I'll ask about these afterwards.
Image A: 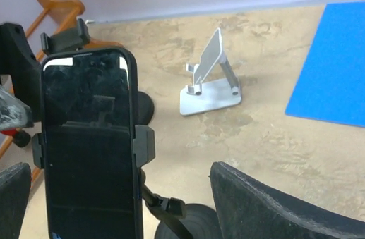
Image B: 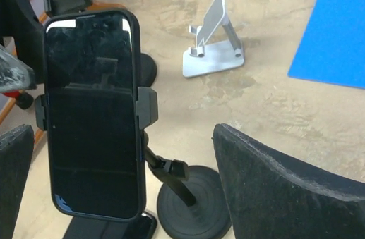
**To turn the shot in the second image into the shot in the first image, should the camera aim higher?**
yes

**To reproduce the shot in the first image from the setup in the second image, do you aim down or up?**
up

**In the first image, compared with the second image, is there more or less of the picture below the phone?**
less

